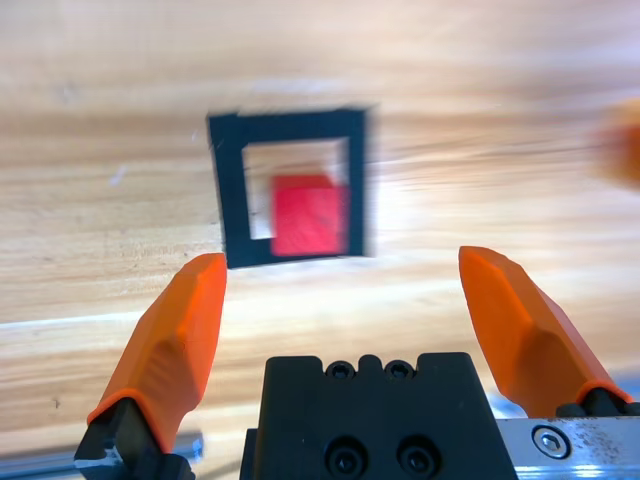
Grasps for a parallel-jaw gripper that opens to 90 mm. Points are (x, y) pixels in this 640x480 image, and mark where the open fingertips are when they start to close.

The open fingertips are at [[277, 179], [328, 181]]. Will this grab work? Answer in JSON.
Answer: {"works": false, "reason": "too_narrow"}

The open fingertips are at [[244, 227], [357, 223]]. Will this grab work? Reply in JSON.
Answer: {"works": true}

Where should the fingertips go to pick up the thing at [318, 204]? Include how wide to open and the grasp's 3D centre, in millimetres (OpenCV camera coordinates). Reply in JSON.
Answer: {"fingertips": [[254, 210], [347, 209]], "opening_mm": 61, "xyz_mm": [-11, -22, 258]}

